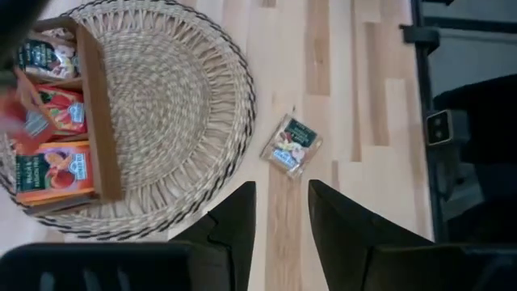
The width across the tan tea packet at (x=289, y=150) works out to 6.4 centimetres.
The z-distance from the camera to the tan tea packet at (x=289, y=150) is 37.4 centimetres.
